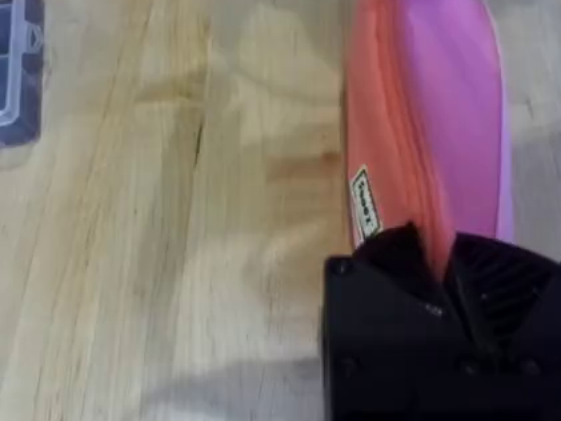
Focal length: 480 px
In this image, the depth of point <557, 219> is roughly 26.8 centimetres.
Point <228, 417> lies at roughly 25.0 centimetres from the camera.
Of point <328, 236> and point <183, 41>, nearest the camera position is point <328, 236>.
